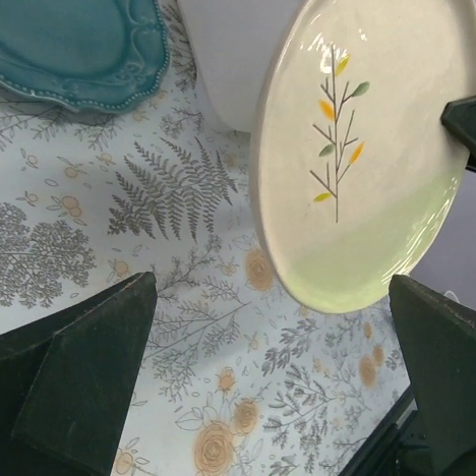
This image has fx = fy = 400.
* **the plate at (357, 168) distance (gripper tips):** 10.7 centimeters
